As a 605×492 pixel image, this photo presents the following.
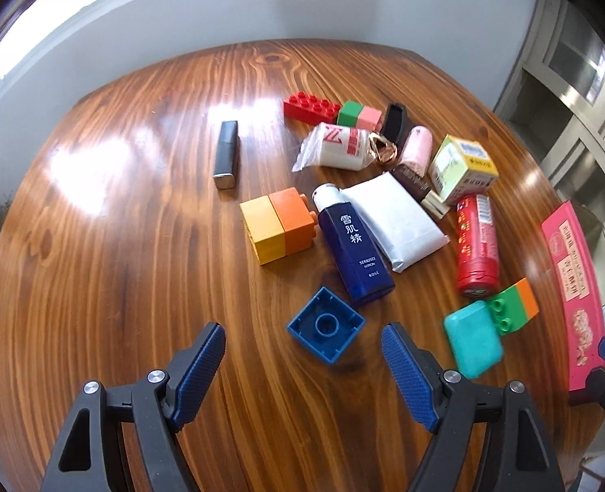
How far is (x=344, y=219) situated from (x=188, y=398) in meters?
0.137

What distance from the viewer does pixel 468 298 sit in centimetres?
16.1

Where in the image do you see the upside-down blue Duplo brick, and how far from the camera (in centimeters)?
(326, 324), 13.3 centimeters

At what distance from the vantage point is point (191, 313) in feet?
0.491

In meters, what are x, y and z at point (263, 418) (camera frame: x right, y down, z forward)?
(-0.023, 0.101, 0.120)

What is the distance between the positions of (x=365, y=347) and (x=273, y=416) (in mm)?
71

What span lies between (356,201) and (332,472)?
7.29 inches

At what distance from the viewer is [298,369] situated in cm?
13.6

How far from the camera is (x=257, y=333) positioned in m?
0.146

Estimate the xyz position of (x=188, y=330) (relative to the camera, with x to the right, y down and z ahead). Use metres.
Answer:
(-0.075, 0.054, 0.144)

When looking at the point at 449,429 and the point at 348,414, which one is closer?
the point at 449,429

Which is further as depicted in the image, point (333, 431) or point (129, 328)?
point (129, 328)

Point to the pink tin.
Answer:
(569, 289)

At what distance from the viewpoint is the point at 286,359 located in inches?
5.48

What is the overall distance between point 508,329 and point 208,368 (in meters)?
0.188

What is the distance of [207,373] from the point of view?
87mm

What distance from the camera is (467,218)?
0.174m

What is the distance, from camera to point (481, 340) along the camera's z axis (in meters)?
0.130

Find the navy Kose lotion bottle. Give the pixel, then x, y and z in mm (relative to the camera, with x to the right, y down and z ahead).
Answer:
(354, 251), at (32, 3, 152)

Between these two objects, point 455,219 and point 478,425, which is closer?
point 478,425

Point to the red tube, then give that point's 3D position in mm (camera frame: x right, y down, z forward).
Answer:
(478, 242), at (133, -4, 155)
